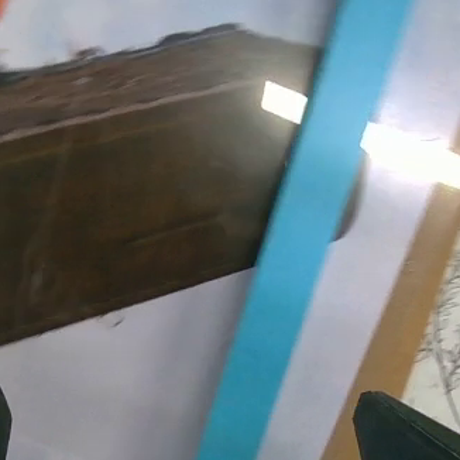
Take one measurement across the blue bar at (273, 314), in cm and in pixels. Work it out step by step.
Real size: about 1.9 cm
Edges: (245, 305), (300, 323)
Size in pixels = sqrt((300 - 245)^2 + (323 - 305)^2) = 58 px
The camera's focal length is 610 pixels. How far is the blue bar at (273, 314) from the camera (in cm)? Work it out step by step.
Depth = focal length * real size / size in pixels = 610 * 1.9 / 58 = 20.0 cm
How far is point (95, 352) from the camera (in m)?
0.225
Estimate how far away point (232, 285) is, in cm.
21.7
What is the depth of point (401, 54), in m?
0.201
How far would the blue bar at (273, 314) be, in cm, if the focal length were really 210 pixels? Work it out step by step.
Depth = focal length * real size / size in pixels = 210 * 1.9 / 58 = 6.9 cm
